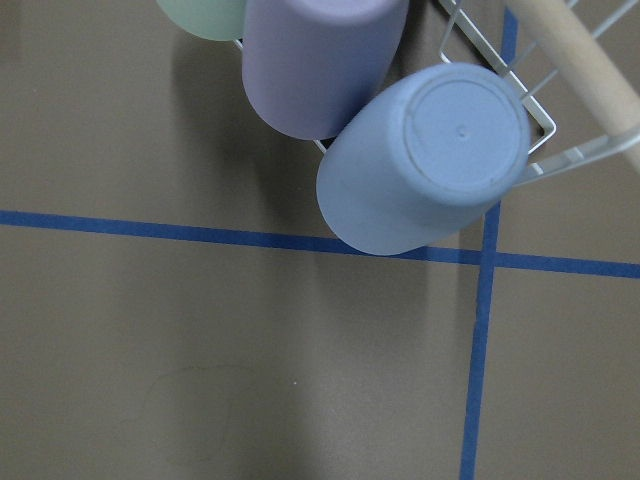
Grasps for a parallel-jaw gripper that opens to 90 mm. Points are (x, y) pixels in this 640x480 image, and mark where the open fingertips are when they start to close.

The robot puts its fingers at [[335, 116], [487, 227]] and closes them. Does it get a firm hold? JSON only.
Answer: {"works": true}

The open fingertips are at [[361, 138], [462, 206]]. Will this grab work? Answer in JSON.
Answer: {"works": false, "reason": "too_narrow"}

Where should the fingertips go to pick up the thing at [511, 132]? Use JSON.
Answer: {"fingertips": [[370, 74], [453, 260]]}

